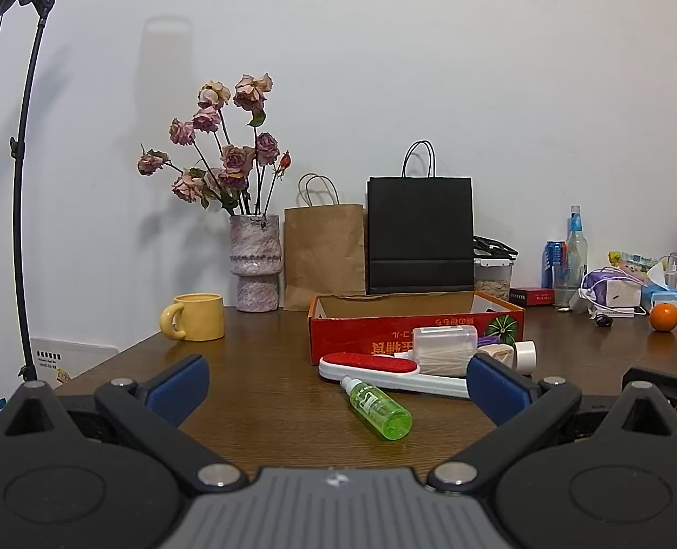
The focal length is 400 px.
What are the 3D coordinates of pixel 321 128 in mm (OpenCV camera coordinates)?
(-47, -392, 1033)

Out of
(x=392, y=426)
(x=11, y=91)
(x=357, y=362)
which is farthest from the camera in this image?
(x=11, y=91)

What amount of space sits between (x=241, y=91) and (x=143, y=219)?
56.6cm

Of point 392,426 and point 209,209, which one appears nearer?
point 392,426

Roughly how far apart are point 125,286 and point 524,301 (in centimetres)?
112.9

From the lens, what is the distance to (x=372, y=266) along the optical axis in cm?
95.1

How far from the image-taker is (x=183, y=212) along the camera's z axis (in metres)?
1.08

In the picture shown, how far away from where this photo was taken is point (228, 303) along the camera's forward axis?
1092 millimetres

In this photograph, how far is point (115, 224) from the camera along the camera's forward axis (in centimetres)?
109.1

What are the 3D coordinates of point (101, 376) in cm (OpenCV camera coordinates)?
(-33.9, 14.9, 49.4)

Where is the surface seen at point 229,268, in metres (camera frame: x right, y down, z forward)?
(-0.301, -0.016, 1.085)

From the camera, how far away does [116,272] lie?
43.48 inches

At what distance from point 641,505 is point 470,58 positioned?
1194 mm

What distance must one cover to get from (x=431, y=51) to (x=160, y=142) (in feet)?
2.71

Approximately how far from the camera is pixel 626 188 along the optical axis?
0.99 m

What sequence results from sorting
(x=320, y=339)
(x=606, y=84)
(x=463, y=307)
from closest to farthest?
(x=320, y=339) < (x=463, y=307) < (x=606, y=84)

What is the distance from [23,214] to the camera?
110.5cm

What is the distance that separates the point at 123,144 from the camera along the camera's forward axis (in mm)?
1066

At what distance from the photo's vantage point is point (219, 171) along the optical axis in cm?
87.4

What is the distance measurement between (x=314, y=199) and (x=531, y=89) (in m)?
0.71

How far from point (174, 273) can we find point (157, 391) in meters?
1.08

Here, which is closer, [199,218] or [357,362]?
[357,362]

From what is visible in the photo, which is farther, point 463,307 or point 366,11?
point 366,11
